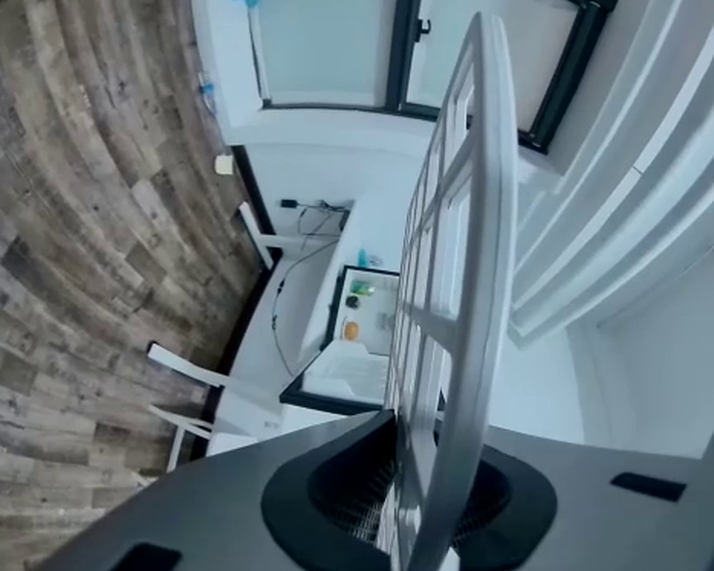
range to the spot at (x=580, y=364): 1.24 m.
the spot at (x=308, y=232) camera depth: 1.56 m.
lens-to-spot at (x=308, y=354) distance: 0.85 m.
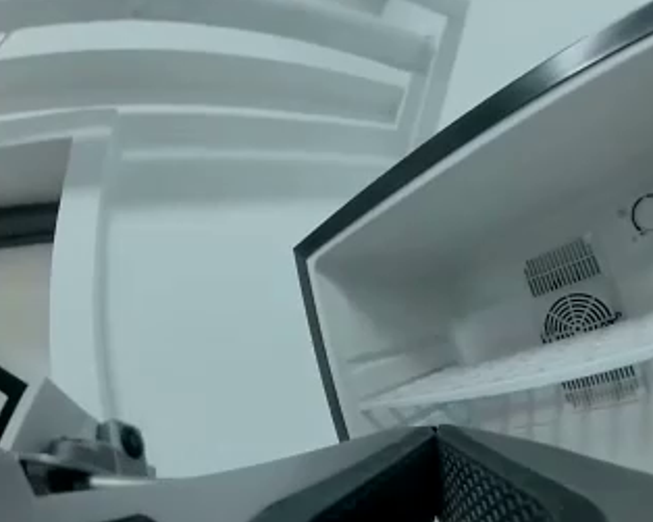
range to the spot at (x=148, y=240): 0.80 m.
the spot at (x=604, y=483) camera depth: 0.04 m.
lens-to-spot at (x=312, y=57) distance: 0.95 m.
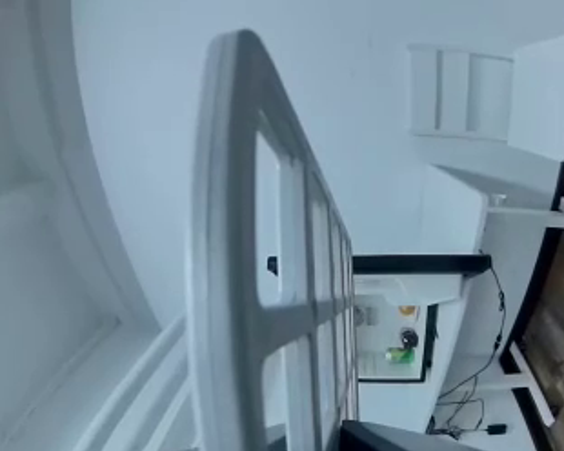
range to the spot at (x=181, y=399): 1.30 m.
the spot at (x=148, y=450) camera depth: 0.99 m.
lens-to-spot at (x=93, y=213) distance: 1.78 m.
